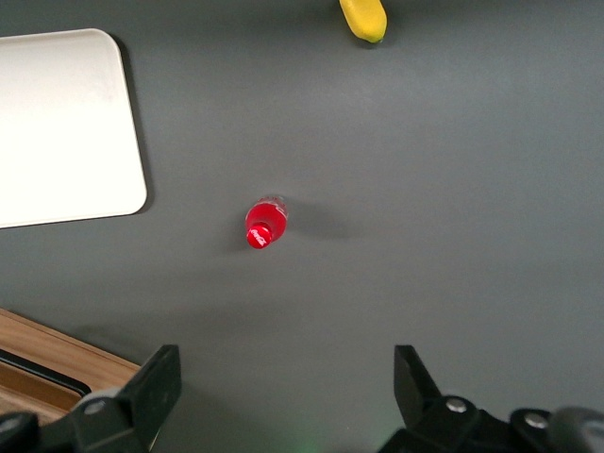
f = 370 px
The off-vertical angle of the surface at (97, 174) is 89°.
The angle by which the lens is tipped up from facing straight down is 11°.
